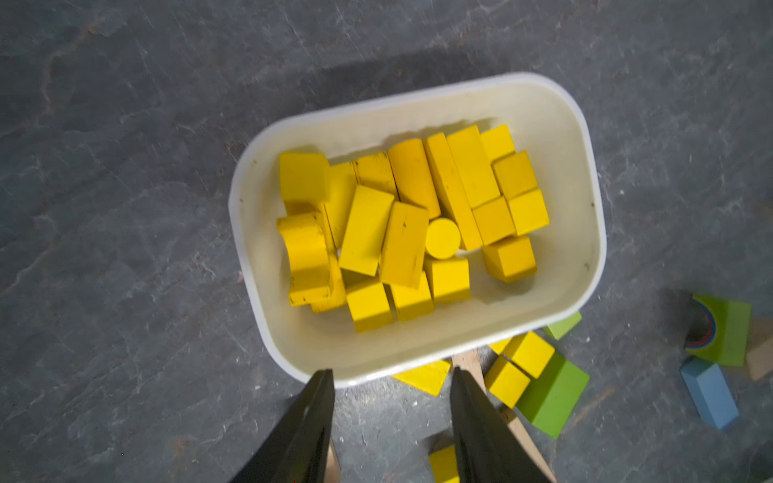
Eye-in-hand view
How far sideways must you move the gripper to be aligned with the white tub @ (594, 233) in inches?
5.9 inches to the right
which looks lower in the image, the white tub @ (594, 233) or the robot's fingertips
the robot's fingertips
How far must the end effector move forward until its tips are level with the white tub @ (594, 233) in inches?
approximately 4.5 inches
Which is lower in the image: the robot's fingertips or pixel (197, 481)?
pixel (197, 481)
